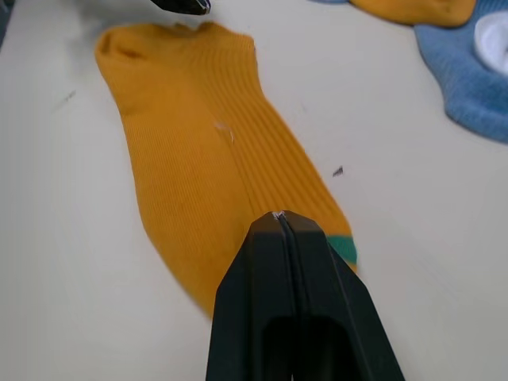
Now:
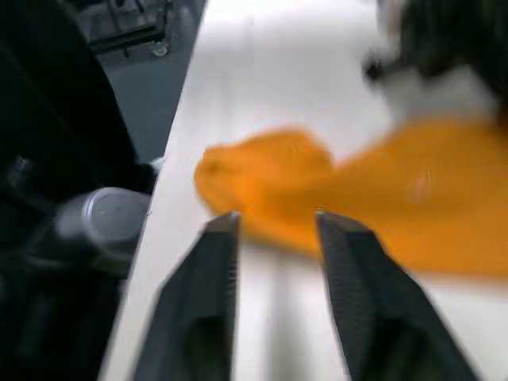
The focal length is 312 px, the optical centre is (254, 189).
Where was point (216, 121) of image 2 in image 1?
[52, 47]
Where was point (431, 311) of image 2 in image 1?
on the gripper
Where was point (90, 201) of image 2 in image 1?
out of view
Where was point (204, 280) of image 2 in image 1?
on the gripper
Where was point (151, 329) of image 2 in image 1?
on the gripper
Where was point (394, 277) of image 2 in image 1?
on the gripper
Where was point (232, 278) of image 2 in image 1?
on the gripper
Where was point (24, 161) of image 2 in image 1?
out of view
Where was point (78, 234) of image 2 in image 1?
out of view
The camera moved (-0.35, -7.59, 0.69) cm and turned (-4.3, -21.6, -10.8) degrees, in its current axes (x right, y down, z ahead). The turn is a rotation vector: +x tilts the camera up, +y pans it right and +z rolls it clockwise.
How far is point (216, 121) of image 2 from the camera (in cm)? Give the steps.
Match in image 1: (52, 47)
Lens distortion: small
With the camera's turn undone = (52, 47) rotated by (4.3, 21.6, 10.8) degrees = (214, 17)
Shift in y = 17 - 121 = -104 px
Pixels from centre = 17 - 189 = -172 px
Depth = (focal length × move down - pixels from centre × move ahead) / shift = (312 × (-7.59) - (-172) × 0.69) / (-104) = (-2368.08 - (-118.68)) / (-104) = -2249.4 / (-104) = 21.6 cm
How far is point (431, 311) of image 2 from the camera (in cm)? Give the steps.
Match in image 1: it moves with the camera, so can't triangulate
Estimated depth ≈ 5.9 cm
